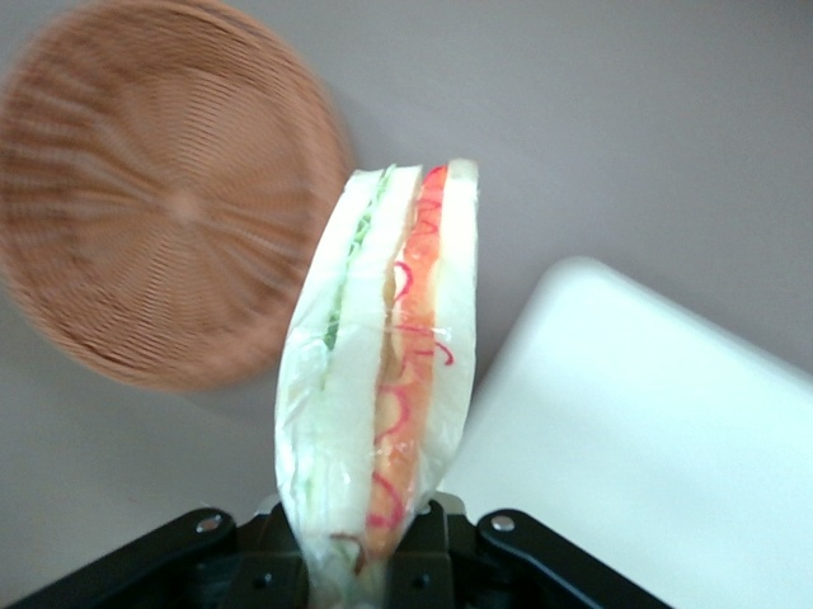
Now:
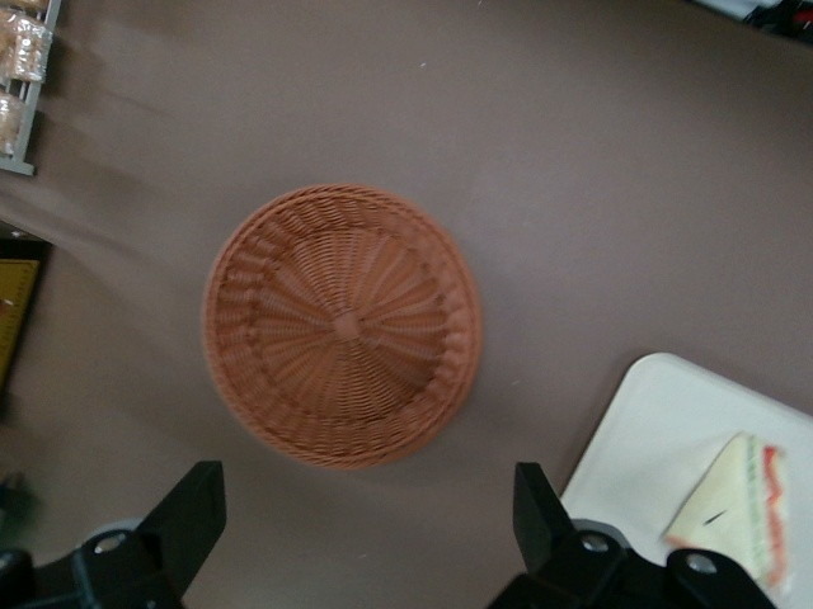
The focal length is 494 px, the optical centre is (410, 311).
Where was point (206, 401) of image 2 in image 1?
[8, 299]
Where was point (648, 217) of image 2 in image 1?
[594, 72]
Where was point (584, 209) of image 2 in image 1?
[510, 57]
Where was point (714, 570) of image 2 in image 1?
on the gripper
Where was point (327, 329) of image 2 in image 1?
[161, 207]
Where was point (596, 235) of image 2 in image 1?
[523, 94]
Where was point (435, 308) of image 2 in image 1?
[301, 184]
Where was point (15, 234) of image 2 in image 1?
out of view
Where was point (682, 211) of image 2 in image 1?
[641, 65]
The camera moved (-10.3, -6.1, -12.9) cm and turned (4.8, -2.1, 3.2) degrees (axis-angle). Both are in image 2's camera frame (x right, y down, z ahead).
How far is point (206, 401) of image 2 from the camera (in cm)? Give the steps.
Same point in image 1: (8, 299)
Lens distortion: small
With the camera's turn undone = (8, 299) rotated by (-4.8, 2.1, -3.2) degrees = (37, 362)
Parallax in x = 37 - 206 = -169 px
Pixels from centre = 37 - 410 = -373 px
Depth = (focal length * move right - pixels from centre * move ahead) / parallax = (494 * (-10.3) - (-373) * (-12.9)) / (-169) = (-5088.2 - 4811.7) / (-169) = -9899.9 / (-169) = 58.6 cm
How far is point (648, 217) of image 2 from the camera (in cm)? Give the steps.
Same point in image 1: (594, 72)
Lens distortion: small
With the camera's turn undone = (594, 72) rotated by (-4.8, 2.1, -3.2) degrees = (595, 108)
Parallax in y = 108 - 217 = -109 px
Pixels from centre = 108 - 311 = -203 px
Depth = (focal length * move down - pixels from centre * move ahead) / parallax = (494 * (-6.1) - (-203) * (-12.9)) / (-109) = (-3013.4 - 2618.7) / (-109) = -5632.1 / (-109) = 51.7 cm
